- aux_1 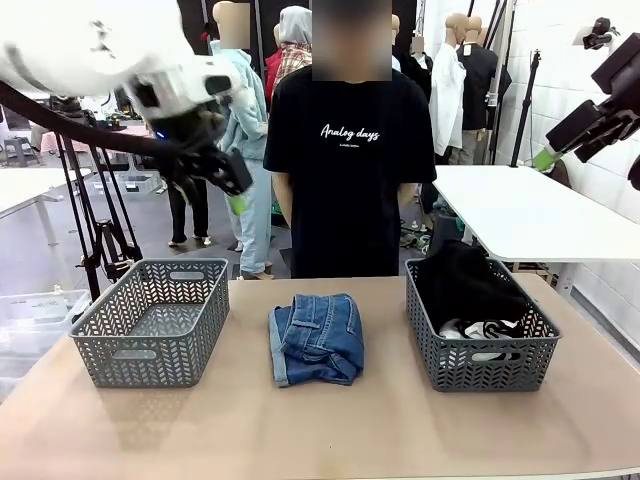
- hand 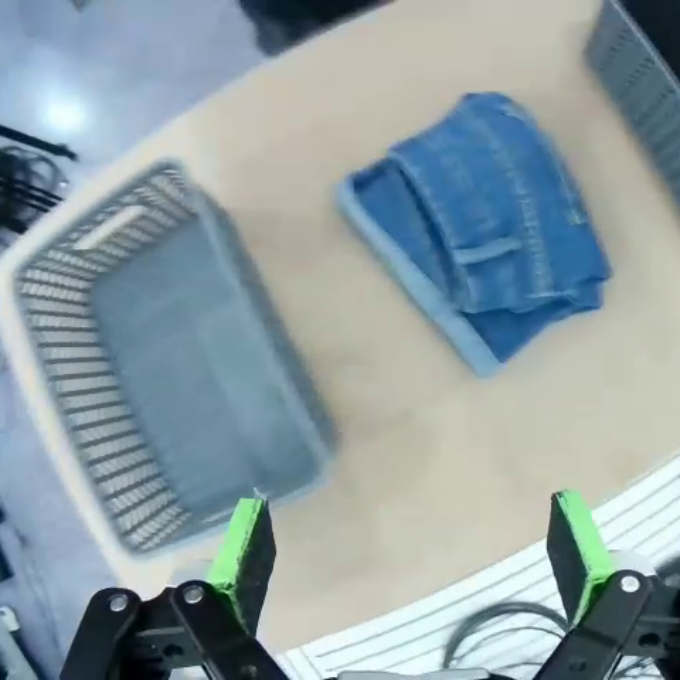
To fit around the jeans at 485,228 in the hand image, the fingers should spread 187 millimetres.
